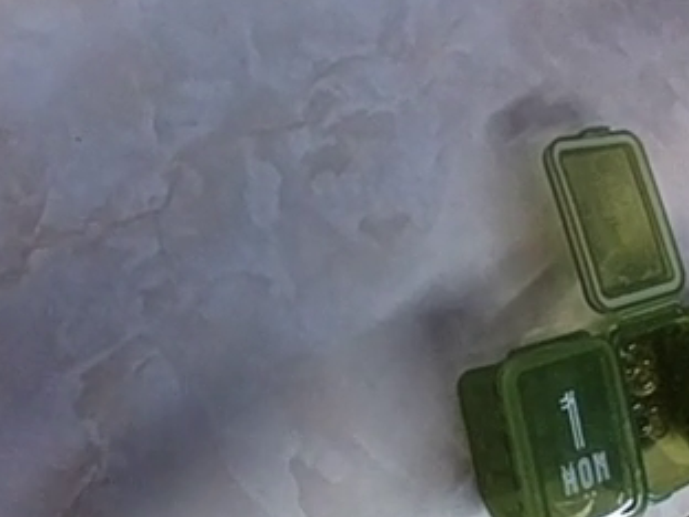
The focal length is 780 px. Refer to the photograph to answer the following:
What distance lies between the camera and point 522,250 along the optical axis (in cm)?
17.7

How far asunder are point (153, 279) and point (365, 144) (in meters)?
0.054

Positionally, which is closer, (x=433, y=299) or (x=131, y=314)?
(x=131, y=314)

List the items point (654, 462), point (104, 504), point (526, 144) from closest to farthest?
point (104, 504) < point (654, 462) < point (526, 144)

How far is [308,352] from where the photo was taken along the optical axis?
0.156 m

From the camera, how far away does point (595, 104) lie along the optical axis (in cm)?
19.3

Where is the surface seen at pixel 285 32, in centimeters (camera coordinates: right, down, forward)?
(-1.3, -4.9, 16.5)

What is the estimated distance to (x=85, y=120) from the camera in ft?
0.481

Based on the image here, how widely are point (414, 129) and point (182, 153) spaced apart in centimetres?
5.2

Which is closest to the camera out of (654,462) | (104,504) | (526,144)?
(104,504)

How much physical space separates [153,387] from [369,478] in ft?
0.155

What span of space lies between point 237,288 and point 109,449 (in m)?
0.040

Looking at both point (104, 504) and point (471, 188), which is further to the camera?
point (471, 188)

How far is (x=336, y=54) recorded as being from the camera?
168mm

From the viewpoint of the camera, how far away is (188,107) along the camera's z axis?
155 millimetres

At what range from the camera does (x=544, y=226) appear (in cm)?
18.1

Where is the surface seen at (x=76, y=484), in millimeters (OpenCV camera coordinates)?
(-50, 42, 136)

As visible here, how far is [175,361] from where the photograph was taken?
0.479 ft

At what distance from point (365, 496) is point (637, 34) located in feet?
0.473

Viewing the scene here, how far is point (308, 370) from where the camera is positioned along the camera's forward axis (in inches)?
6.10

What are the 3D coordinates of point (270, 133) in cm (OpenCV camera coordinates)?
(-1.5, -2.6, 16.0)

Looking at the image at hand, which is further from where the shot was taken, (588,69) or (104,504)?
(588,69)

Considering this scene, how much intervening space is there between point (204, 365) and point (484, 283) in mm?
65
